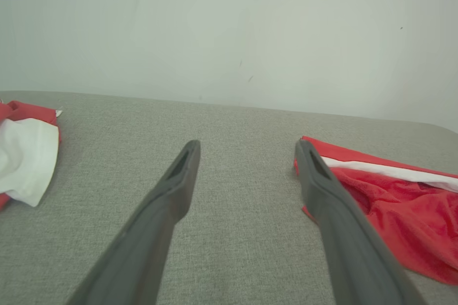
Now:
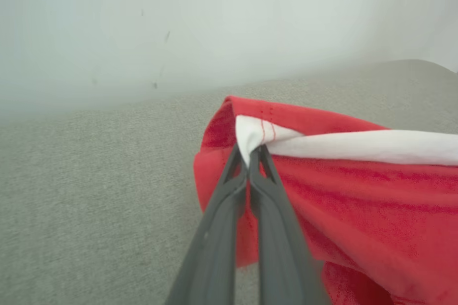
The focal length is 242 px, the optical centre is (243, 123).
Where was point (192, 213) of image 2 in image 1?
[258, 140]
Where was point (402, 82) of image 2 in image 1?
[404, 129]
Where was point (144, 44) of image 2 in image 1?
[232, 80]
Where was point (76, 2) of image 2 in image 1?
[205, 50]
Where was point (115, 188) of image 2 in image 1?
[223, 125]
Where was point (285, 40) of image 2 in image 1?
[323, 95]
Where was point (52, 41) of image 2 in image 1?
[185, 69]
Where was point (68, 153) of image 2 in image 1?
[200, 111]
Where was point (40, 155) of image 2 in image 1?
[187, 109]
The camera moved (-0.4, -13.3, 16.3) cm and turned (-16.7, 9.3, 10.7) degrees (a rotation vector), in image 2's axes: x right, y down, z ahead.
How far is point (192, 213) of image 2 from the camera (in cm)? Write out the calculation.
In image 1: (258, 140)
Lens distortion: small
Corrected for the turn = (258, 140) rotated by (16.7, -9.3, -10.7) degrees = (215, 69)
Disparity in y = 69 - 213 = -144 px
Pixels from centre = 69 - 123 = -54 px
Depth = (focal length × move down - pixels from centre × move ahead) / disparity = (242 × (-13.3) - (-54) × 16.3) / (-144) = (-3218.6 - (-880.2)) / (-144) = -2338.4 / (-144) = 16.2 cm
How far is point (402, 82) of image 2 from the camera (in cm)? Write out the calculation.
In image 1: (404, 129)
Lens distortion: small
Corrected for the turn = (404, 129) rotated by (16.7, -9.3, -10.7) degrees = (351, 34)
Disparity in x = 351 - 402 = -51 px
Pixels from centre = 351 - 243 = 108 px
Depth = (focal length × move right - pixels from centre × move ahead) / disparity = (242 × (-0.4) - 108 × 16.3) / (-51) = (-96.8 - 1760.4) / (-51) = -1857.2 / (-51) = 36.4 cm
